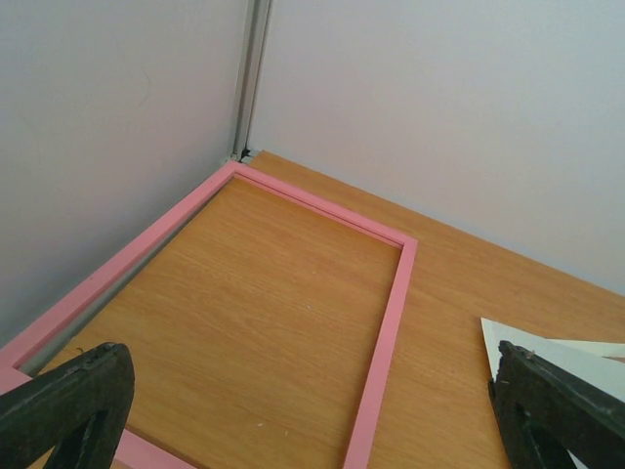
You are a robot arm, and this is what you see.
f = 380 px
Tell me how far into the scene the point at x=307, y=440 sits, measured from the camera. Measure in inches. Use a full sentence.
The distance from the camera to the point at x=307, y=440 is 14.2 inches.

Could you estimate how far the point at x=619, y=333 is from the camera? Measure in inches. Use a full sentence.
The depth of the point at x=619, y=333 is 23.1 inches.

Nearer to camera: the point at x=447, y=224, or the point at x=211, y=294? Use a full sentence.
Comparing how far the point at x=447, y=224 and the point at x=211, y=294 are from the camera, the nearer is the point at x=211, y=294.

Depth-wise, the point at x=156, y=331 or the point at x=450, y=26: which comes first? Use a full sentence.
Of the point at x=156, y=331 and the point at x=450, y=26, the lower depth value goes to the point at x=156, y=331.

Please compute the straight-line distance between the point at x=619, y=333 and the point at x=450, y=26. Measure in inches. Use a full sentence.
The real-world distance between the point at x=619, y=333 and the point at x=450, y=26 is approximately 20.8 inches.

